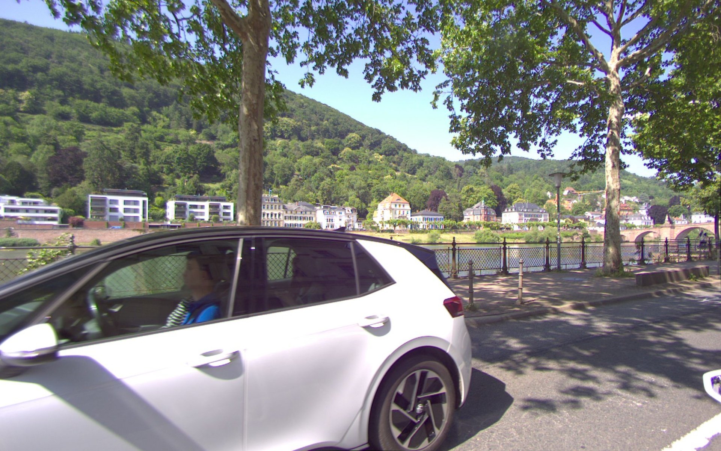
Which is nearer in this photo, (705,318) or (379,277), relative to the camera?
(379,277)

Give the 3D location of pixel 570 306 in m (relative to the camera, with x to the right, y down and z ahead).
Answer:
(4.20, 1.52, 7.51)

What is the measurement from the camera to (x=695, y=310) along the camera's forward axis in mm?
7048

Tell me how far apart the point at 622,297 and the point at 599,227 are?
5107 millimetres

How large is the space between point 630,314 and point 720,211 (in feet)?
114

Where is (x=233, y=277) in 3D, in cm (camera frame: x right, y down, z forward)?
(-106, 38, 299)

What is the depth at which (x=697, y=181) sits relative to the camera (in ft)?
85.4

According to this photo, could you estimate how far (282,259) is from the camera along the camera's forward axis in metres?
2.54

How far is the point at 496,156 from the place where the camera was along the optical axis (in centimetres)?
1608

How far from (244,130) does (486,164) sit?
1223 cm

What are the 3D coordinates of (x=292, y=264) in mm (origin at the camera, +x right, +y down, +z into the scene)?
(-470, 232, 2446)

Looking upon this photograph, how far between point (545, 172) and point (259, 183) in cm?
1204

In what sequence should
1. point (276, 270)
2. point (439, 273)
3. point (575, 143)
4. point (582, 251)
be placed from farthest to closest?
point (575, 143) > point (582, 251) > point (439, 273) > point (276, 270)

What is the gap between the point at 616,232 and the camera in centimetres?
1273

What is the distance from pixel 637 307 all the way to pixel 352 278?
6.84 metres

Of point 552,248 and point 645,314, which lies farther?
point 552,248

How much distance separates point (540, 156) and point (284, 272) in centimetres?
1816

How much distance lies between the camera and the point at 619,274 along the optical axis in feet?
39.2

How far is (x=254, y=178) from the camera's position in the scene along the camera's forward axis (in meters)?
6.83

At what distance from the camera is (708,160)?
77.1 feet

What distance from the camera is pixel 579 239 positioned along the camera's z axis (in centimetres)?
1594

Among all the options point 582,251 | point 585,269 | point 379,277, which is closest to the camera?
point 379,277

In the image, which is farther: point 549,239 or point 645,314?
point 549,239
